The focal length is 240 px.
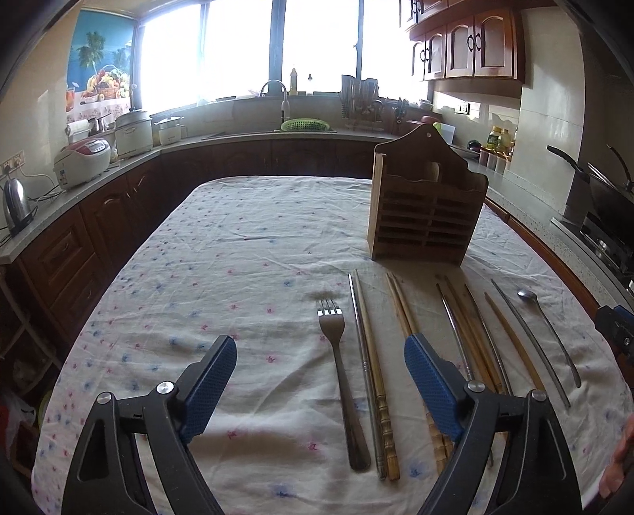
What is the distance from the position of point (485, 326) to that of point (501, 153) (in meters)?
1.032

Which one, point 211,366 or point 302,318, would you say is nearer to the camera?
point 211,366

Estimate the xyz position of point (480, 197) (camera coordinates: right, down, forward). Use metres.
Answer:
(0.207, -0.095, 0.258)

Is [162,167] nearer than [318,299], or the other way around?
[318,299]

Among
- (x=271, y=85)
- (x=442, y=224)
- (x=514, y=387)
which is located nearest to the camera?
(x=514, y=387)

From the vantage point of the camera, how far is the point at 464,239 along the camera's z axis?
298mm

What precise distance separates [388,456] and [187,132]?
7.082 feet

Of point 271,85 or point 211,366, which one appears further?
point 271,85

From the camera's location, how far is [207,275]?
0.285 meters

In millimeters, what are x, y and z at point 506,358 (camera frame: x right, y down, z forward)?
(198, 93, 193)

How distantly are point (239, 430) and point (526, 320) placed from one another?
34.7 centimetres

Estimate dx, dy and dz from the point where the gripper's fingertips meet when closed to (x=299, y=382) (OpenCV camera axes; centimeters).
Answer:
(-1.7, 5.5, 5.2)

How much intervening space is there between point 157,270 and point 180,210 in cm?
22.1

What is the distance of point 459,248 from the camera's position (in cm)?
30.7

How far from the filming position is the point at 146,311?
0.751 ft

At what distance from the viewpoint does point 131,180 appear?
904 millimetres

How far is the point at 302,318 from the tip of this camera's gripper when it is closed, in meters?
0.111

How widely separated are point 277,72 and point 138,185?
1.367m

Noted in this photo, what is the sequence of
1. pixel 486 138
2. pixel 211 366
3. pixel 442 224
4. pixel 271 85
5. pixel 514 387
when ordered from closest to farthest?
pixel 211 366 < pixel 514 387 < pixel 442 224 < pixel 486 138 < pixel 271 85

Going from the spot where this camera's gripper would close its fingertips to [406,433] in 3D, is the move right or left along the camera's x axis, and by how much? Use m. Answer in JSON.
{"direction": "right", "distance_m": 0.065}

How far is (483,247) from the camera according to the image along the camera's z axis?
0.370 metres

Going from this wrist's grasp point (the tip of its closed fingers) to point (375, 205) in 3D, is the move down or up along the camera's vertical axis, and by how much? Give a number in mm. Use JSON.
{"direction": "up", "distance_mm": 120}

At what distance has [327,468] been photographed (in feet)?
0.410

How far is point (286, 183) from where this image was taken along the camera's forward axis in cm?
56.5

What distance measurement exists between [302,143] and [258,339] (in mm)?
1252

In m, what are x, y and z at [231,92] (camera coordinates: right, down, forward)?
(-0.741, -1.477, 1.519)

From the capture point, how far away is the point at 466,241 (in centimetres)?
29.9
